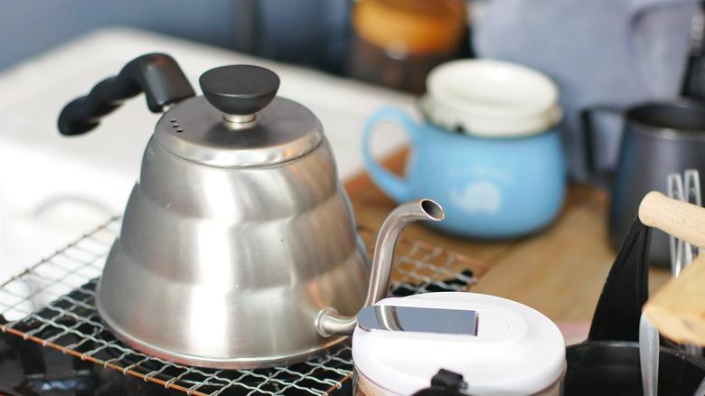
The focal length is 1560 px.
Operator: Decide: the kettle base or the kettle lid at x=239, y=121, larger in actual size. Answer in JSON.
Robot: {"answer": "kettle base"}
Operator: camera to the kettle lid at x=239, y=121 distance pls
(Unit: cm) Round it. Answer in JSON.
Robot: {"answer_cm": 82}
Operator: What's the distance from my viewpoint to the kettle base? (Unit: cm) Round it. Answer in JSON.
Robot: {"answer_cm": 82}
